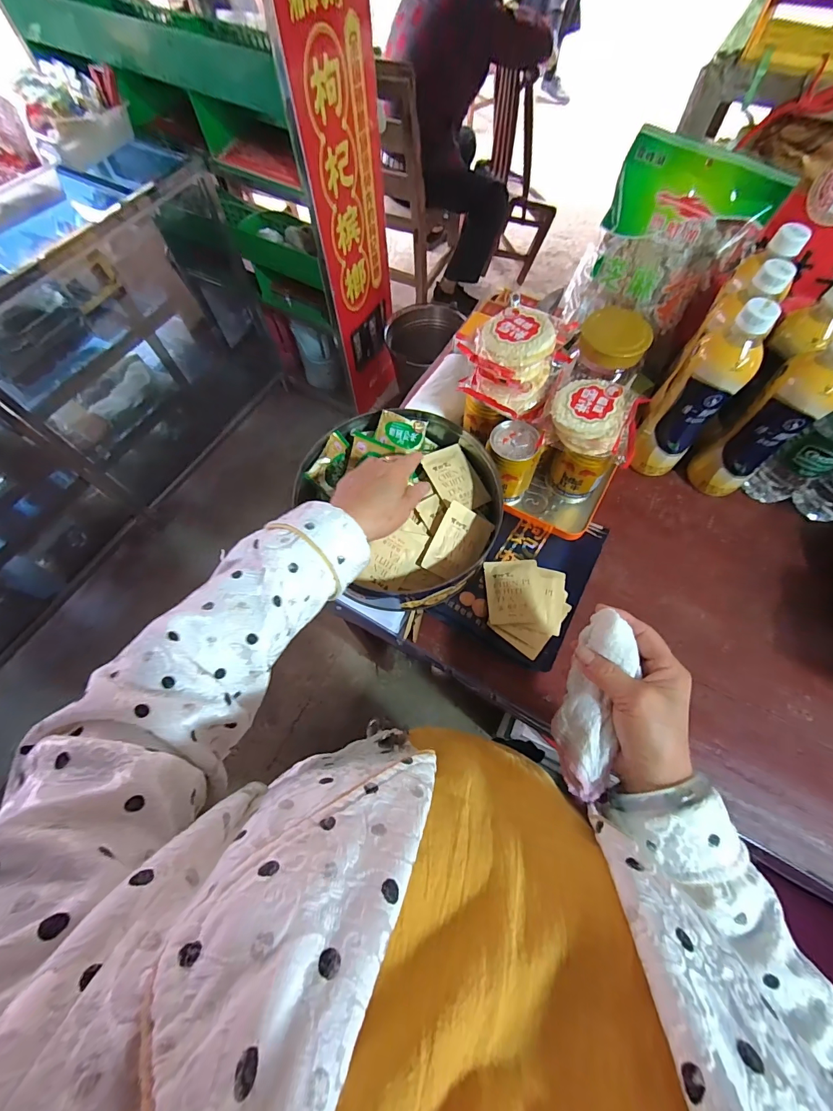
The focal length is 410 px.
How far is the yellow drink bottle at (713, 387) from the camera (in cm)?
44.4
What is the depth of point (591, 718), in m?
0.299
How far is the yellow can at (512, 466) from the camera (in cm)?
48.9
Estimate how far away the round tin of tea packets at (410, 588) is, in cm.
46.4
